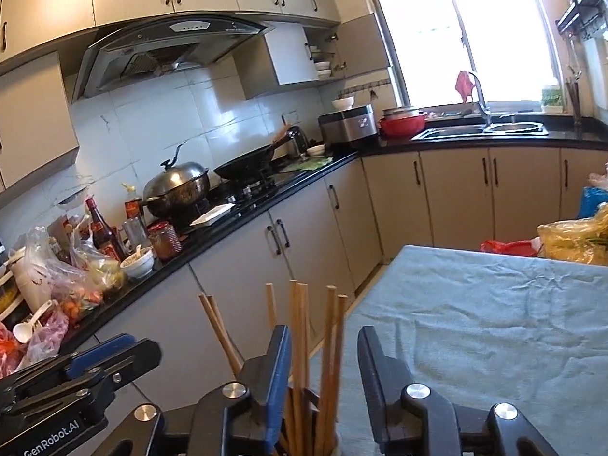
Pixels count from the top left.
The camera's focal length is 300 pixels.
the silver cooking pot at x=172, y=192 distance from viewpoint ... 987 mm
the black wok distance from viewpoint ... 1276 mm
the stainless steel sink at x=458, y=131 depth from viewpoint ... 1383 mm
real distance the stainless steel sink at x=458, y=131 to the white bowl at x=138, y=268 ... 1592 mm
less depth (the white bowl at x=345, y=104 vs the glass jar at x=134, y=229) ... the glass jar
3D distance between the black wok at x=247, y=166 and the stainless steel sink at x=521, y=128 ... 1406 mm
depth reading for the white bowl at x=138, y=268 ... 761 mm
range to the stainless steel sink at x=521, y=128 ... 1185 mm
